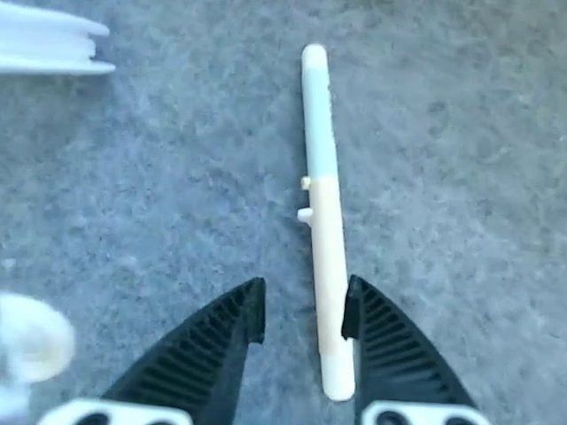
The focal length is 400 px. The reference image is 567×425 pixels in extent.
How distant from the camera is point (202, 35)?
18.7 cm

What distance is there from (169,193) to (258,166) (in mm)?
38

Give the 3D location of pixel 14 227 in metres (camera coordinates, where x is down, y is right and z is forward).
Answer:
(0.006, -0.115, 0.164)

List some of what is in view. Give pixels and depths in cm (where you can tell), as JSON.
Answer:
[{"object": "pen", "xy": [321, 177], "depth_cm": 15.8}, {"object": "pouch", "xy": [48, 49]}]

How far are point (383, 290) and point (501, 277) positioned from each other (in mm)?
46

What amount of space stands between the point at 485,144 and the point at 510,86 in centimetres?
3.1

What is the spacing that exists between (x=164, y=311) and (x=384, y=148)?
0.111m

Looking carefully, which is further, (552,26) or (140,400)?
(552,26)

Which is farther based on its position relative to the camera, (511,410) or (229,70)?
(229,70)

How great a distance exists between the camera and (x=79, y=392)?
0.483 ft

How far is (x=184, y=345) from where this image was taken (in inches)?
3.82

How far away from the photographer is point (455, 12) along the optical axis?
0.187 m

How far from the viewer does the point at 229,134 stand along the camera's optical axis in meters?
0.173

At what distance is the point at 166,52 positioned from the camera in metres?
0.185

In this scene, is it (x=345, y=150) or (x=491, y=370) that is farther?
(x=345, y=150)

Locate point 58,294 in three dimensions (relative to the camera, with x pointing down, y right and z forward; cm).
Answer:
(3.2, -9.2, 15.7)

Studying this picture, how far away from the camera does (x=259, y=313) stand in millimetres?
124

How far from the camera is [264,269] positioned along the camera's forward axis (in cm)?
15.7
